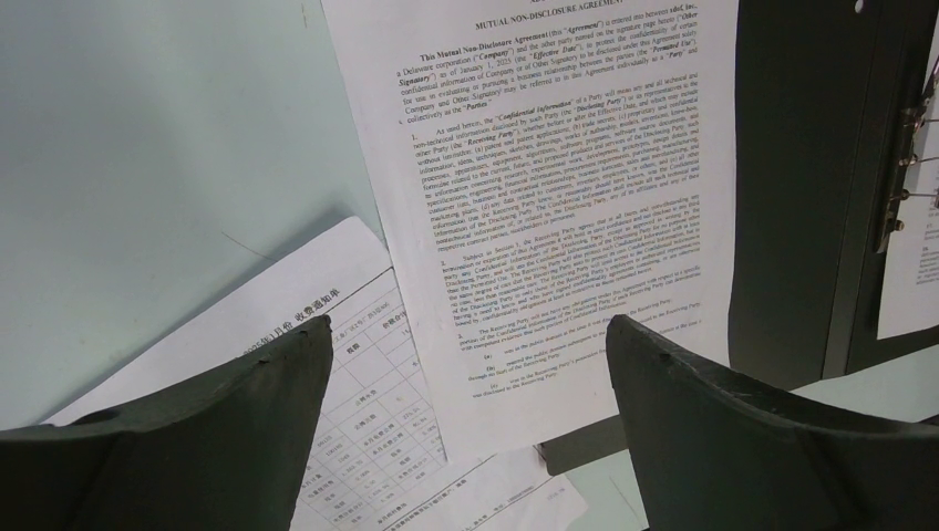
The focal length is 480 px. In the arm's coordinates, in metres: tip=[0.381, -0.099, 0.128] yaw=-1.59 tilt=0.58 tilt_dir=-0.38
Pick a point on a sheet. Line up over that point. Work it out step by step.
Sheet: pixel (543, 110)
Where the gripper would land: (421, 233)
Error right in the image ≈ 0.065 m
Error up in the image ≈ 0.063 m
Image right, in the arm's axes = (cos(yaw), sin(yaw)) = (cos(-1.59), sin(-1.59)) = (-0.019, -1.000)
Image up, in the arm's axes = (-sin(yaw), cos(yaw)) = (1.000, -0.019)
Move = error right × image right + error up × image up = 0.065 × (-0.019, -1.000) + 0.063 × (1.000, -0.019) = (0.062, -0.066) m
New position = tip + move = (0.381, -0.099) + (0.062, -0.066) = (0.443, -0.165) m
Distance to move = √(0.062² + (-0.066)²) = 0.091 m
Lined up before moving (within 0.02 m)? 0.091 ≥ 0.02, so no
